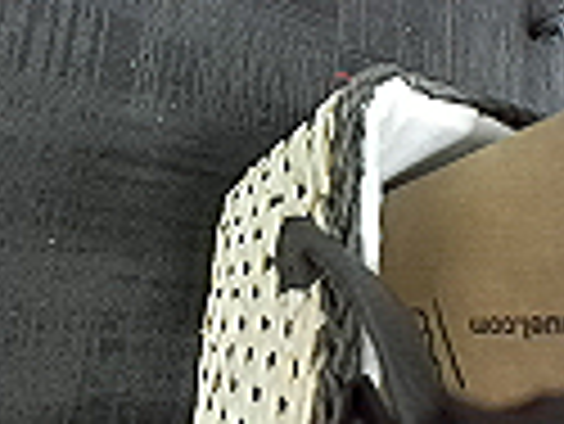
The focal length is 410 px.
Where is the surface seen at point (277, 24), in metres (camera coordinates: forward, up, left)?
(0.528, 0.241, 0.005)

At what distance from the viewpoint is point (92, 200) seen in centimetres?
40.9

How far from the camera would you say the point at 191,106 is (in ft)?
1.527

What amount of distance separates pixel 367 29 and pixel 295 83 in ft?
0.524

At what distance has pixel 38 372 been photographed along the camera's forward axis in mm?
368

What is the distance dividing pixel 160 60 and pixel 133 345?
30.4 centimetres

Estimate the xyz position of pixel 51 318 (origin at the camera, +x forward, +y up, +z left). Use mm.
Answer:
(379, -97, 210)

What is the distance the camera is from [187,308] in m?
0.427

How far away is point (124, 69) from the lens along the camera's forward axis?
0.443 m

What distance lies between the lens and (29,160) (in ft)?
1.292

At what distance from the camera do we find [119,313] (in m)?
0.402

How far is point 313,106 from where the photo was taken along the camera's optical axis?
53.1 cm

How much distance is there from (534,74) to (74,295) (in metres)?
0.825

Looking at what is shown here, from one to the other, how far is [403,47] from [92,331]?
0.561 meters

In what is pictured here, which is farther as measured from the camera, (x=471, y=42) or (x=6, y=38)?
(x=471, y=42)

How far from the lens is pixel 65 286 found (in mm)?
387

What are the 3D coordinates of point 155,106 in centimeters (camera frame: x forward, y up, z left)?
(45.0, 11.5, 13.6)

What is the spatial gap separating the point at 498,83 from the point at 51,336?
29.34 inches

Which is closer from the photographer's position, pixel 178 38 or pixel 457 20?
pixel 178 38

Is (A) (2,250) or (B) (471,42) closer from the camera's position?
(A) (2,250)

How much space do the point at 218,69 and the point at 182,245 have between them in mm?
212
